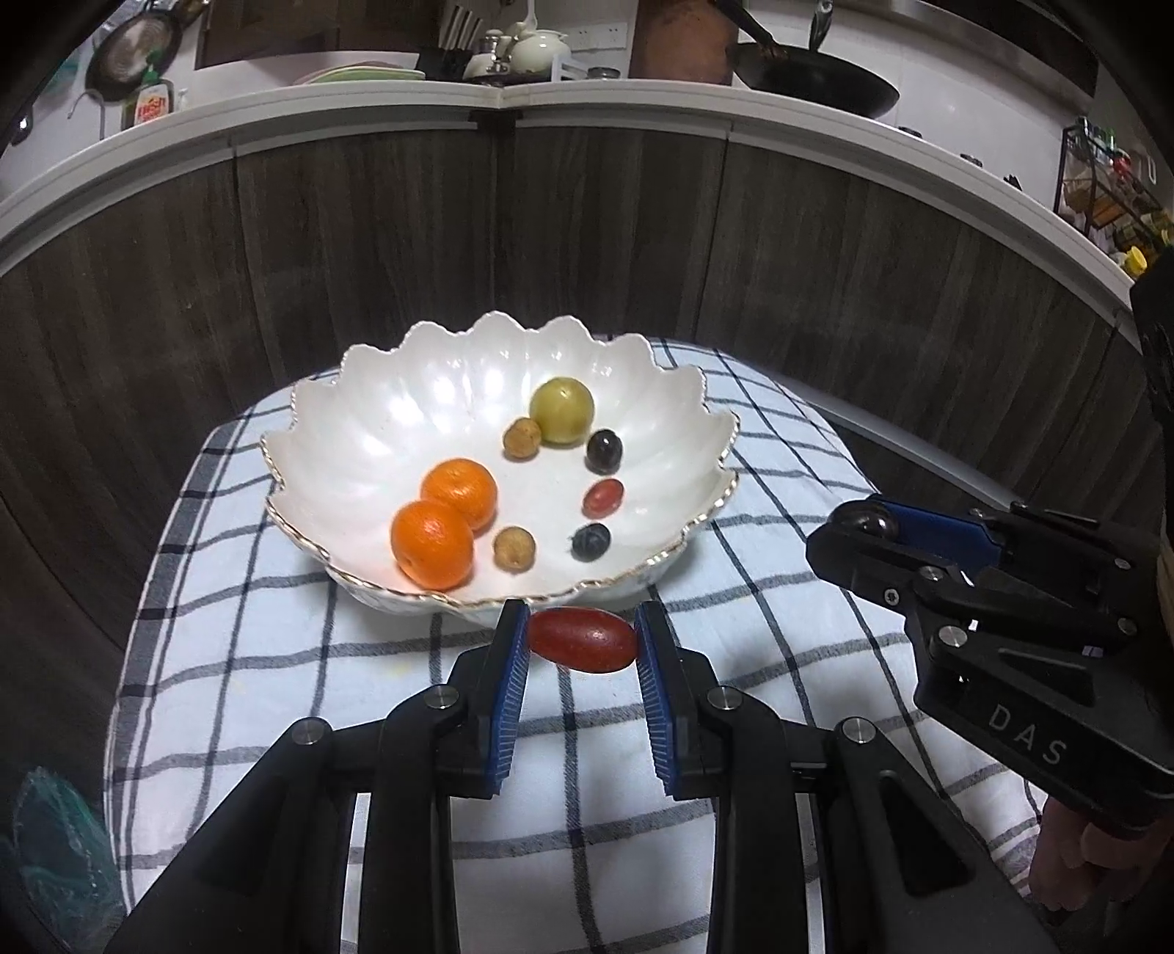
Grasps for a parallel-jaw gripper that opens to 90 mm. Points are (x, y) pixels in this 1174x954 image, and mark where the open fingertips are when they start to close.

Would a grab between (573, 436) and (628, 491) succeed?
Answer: No

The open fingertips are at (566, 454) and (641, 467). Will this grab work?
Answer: Yes

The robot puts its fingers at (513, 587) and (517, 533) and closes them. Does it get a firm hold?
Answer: Yes

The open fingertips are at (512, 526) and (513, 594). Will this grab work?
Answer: Yes

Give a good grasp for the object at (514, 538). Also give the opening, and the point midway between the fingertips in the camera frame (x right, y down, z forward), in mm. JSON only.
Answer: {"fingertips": [[503, 602], [519, 520]], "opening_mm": 58, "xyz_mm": [-38, 32, 241]}

